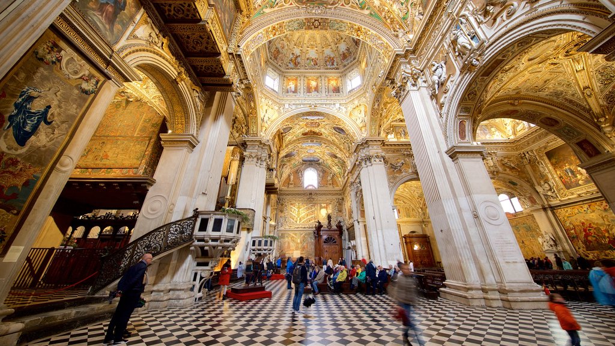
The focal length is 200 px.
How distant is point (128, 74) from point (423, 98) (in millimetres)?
8699

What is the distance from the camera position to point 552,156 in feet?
40.1

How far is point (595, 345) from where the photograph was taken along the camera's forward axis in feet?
9.41

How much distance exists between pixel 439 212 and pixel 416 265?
1558 centimetres

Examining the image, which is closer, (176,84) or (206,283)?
(176,84)

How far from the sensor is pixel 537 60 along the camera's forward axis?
21.8 ft

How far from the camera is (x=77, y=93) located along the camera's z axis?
3227 mm

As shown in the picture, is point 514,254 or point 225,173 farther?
point 225,173

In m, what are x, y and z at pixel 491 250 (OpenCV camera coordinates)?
(4.71, 1.98, 5.23)

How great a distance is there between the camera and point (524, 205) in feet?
46.2

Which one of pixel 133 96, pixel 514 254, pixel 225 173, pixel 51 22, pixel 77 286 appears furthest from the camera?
pixel 225 173

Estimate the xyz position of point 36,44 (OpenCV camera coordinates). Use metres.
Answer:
(-3.59, -1.70, 2.71)

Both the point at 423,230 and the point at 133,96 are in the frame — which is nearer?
the point at 133,96

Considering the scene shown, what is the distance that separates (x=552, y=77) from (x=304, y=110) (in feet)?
40.7

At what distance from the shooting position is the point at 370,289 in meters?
7.87

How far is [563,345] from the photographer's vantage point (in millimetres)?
2758

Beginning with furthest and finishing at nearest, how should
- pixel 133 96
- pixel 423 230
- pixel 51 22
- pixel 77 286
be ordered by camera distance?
1. pixel 423 230
2. pixel 133 96
3. pixel 77 286
4. pixel 51 22

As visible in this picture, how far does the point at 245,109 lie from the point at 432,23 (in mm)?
10243

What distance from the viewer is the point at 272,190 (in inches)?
706

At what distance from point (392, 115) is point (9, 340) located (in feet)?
53.4

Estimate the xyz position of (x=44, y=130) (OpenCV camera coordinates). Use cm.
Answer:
(-367, -59, 286)

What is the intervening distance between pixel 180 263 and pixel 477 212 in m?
8.26

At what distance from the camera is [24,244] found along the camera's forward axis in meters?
2.63
